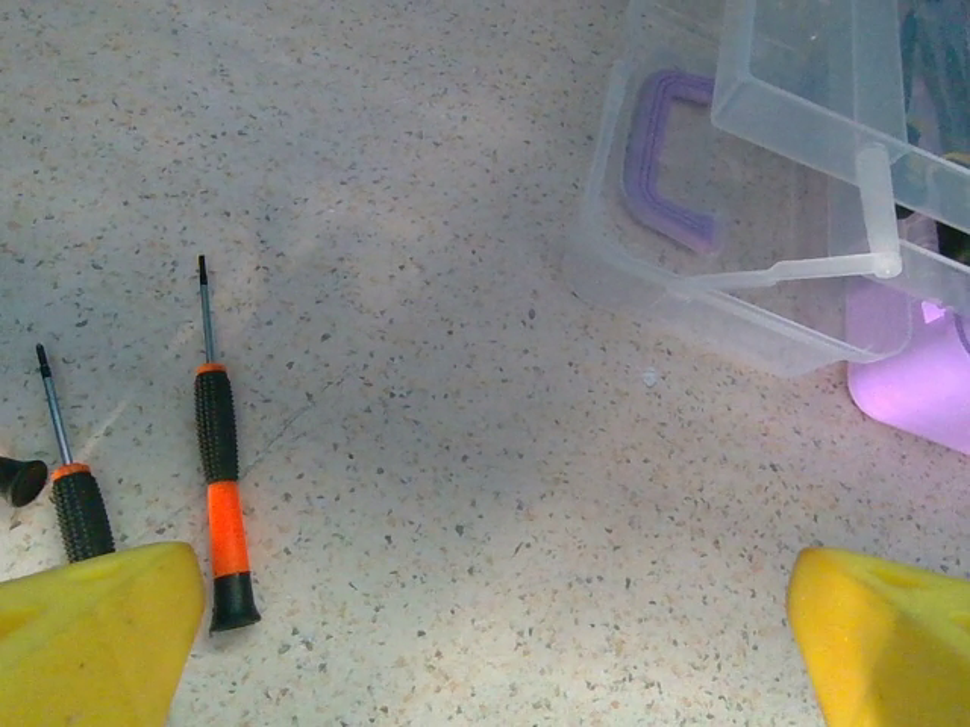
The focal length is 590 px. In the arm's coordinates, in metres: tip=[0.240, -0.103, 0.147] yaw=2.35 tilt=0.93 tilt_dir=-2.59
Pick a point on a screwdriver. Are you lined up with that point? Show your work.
Screwdriver: at (234, 605)
Where the gripper would land if lowered straight down: (385, 607)
Gap right in the picture: about -0.051 m
Gap up in the picture: about 0.000 m
Picture right, in the arm's axes = (cos(yaw), sin(yaw)) = (cos(2.35), sin(2.35)) = (-0.703, 0.711)
Picture up, in the arm's axes = (-sin(yaw), cos(yaw)) = (-0.711, -0.703)
Move = gap right * picture right + gap up * picture up = -0.051 * (-0.703, 0.711) + 0.000 * (-0.711, -0.703) = (0.036, -0.036) m
Target = tip + move = (0.240, -0.103) + (0.036, -0.036) = (0.276, -0.139) m
Length of the move = sqrt(0.036^2 + (-0.036)^2) = 0.051 m
Lined up (within 0.02 m)? 0.051 >= 0.02, so no
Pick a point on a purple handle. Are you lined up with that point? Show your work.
Purple handle: at (685, 226)
Where the gripper would land if lowered straight down: (385, 607)
Gap right in the picture: about 0.145 m
Gap up in the picture: about 0.194 m
Picture right, in the arm's axes = (cos(yaw), sin(yaw)) = (cos(2.35), sin(2.35)) = (-0.703, 0.711)
Picture up, in the arm's axes = (-sin(yaw), cos(yaw)) = (-0.711, -0.703)
Move = gap right * picture right + gap up * picture up = 0.145 * (-0.703, 0.711) + 0.194 * (-0.711, -0.703) = (-0.240, -0.033) m
Target = tip + move = (0.240, -0.103) + (-0.240, -0.033) = (0.000, -0.136) m
Length of the move = sqrt((-0.240)^2 + (-0.033)^2) = 0.242 m
Lined up (within 0.02 m)? 0.242 >= 0.02, so no
